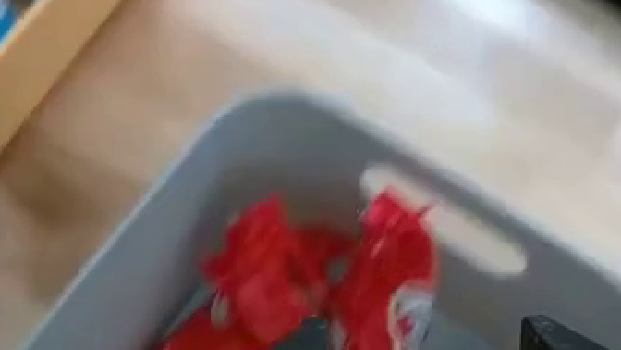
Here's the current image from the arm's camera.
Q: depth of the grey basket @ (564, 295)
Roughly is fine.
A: 18 centimetres
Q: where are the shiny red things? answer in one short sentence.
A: they're inside the grey bin.
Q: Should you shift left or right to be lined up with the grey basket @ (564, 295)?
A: right
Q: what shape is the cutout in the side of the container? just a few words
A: long rounded slot
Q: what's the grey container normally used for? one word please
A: storage
